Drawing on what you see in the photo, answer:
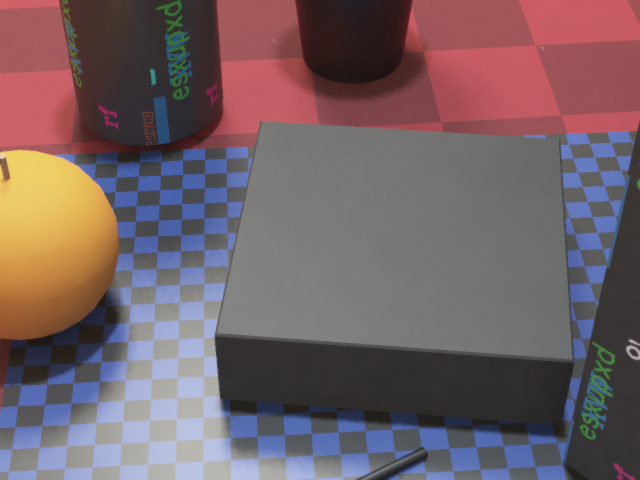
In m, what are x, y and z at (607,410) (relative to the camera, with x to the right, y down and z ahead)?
(0.094, 0.055, 0.404)

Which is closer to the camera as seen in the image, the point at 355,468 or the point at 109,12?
the point at 355,468

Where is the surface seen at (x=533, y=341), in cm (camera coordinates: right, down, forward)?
(7.4, 3.5, 43.0)

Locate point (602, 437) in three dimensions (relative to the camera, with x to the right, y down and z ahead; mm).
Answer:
(94, 66, 414)

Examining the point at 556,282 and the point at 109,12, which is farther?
the point at 109,12

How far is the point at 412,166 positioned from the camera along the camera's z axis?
497mm

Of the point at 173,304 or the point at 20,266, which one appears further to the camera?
the point at 173,304

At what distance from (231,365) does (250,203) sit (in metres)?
0.070

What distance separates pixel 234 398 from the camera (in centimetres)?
45.6

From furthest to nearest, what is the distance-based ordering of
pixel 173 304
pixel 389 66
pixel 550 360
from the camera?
pixel 389 66 → pixel 173 304 → pixel 550 360

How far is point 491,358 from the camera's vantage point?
42.7 centimetres

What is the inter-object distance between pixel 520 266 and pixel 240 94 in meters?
0.193

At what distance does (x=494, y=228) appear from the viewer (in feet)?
1.546

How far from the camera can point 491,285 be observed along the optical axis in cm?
45.0

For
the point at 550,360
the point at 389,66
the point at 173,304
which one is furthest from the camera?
the point at 389,66

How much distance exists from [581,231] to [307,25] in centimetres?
16.4

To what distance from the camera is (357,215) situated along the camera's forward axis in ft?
1.563

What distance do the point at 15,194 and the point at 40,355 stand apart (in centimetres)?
6.8

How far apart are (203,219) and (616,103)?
207mm

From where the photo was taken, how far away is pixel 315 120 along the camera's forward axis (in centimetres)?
57.9

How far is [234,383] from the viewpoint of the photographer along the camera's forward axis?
0.450 m

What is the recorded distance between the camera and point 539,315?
439 mm

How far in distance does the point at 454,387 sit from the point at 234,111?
0.203 m
